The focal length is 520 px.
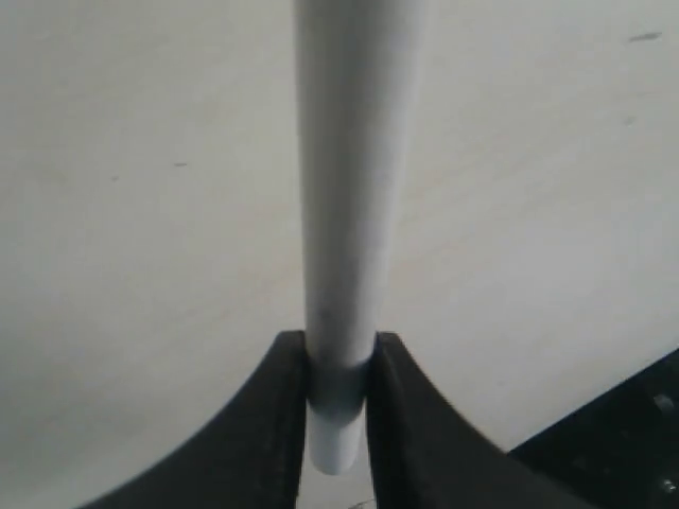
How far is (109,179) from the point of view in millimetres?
143

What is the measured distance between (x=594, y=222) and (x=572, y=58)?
0.080m

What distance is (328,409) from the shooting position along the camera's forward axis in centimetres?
11.2

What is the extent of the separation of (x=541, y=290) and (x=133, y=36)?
19.5 cm

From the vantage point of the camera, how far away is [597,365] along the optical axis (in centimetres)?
29.2

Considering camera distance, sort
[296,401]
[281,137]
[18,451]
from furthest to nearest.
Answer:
1. [18,451]
2. [281,137]
3. [296,401]

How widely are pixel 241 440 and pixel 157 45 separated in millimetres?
100

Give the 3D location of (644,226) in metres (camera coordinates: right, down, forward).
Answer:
(0.141, -0.002, 0.243)

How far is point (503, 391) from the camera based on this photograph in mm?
270

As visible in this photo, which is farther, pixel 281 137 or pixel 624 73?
pixel 624 73

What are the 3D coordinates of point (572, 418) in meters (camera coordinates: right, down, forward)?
(0.140, 0.112, 0.314)

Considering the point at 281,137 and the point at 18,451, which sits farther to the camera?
the point at 18,451

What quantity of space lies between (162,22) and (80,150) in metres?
0.039

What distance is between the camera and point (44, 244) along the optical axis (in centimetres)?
14.5

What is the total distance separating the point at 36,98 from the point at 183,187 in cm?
4.2

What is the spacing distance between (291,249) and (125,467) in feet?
0.349

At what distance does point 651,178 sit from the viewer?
0.747 ft

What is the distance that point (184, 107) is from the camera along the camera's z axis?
5.53 inches

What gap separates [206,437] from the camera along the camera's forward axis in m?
0.074

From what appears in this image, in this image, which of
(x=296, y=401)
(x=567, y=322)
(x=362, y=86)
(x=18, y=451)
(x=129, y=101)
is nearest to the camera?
(x=362, y=86)

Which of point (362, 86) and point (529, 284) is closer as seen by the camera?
point (362, 86)

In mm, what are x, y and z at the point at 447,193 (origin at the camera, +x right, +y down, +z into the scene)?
(40, -13, 189)

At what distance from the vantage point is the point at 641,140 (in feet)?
0.698
